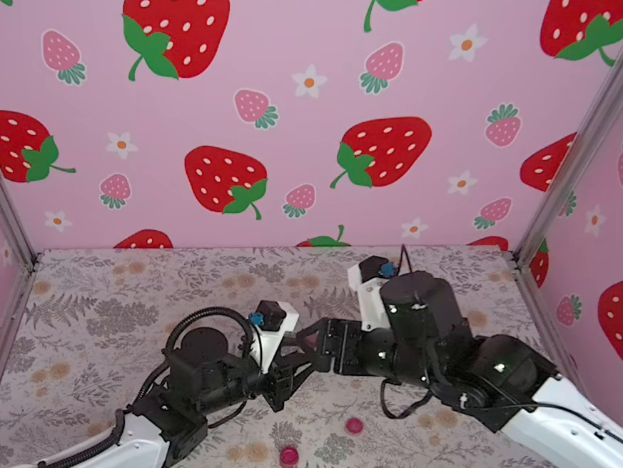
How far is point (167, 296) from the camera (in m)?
1.16
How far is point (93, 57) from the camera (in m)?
0.92
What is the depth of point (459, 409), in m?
0.50
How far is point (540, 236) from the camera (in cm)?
120.3
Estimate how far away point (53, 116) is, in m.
1.00
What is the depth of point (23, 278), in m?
1.26
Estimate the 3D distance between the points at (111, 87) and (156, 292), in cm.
42.9
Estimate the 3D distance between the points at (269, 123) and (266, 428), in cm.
58.7
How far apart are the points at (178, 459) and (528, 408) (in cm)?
38.2
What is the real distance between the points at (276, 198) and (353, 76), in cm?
30.4
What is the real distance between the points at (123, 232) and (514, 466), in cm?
93.4
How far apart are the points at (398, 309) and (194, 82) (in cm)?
64.8
